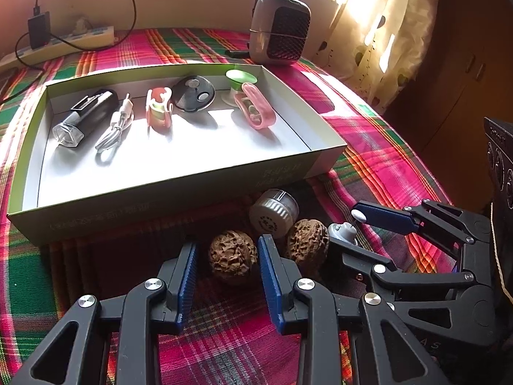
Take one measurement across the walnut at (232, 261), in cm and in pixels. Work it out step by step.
Actual size: about 3.0 cm
Opposite edges: (232, 230), (232, 285)
Size in pixels = 285 - 230 = 55 px
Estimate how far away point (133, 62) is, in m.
0.273
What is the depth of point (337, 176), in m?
0.199
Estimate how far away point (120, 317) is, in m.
0.064
